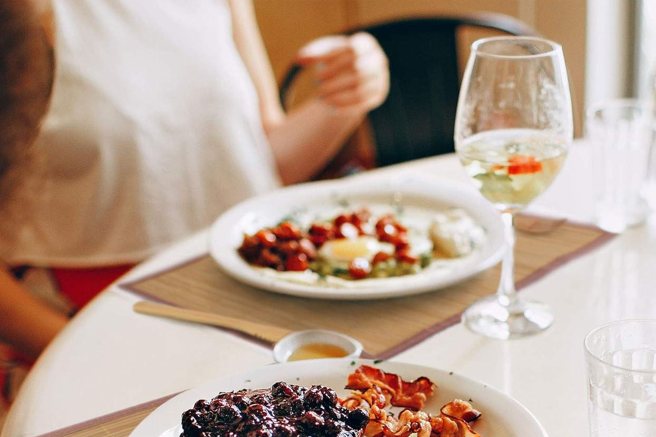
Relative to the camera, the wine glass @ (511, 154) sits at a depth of 107.1cm.
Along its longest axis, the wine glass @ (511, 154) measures 24.0cm.
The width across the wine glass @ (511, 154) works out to 8.4cm.
